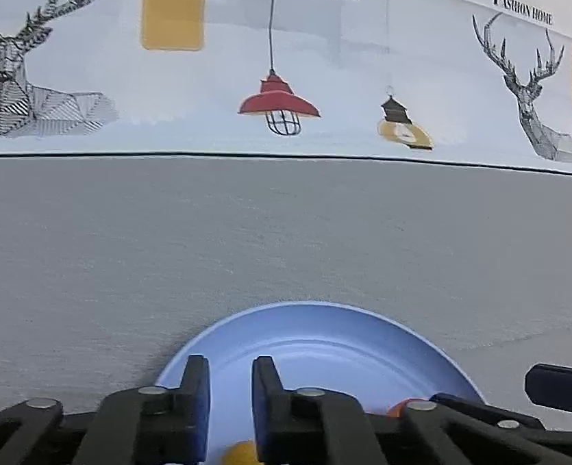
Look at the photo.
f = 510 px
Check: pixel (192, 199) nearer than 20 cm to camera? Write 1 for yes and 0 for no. 0
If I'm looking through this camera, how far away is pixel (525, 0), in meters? That's 0.593 m.
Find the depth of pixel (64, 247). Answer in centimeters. 30.5 cm, roughly.
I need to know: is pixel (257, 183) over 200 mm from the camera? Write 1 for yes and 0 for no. 1
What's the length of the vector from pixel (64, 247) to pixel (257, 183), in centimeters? About 16.1 cm.
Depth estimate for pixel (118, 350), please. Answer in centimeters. Somewhere near 26.4 cm.
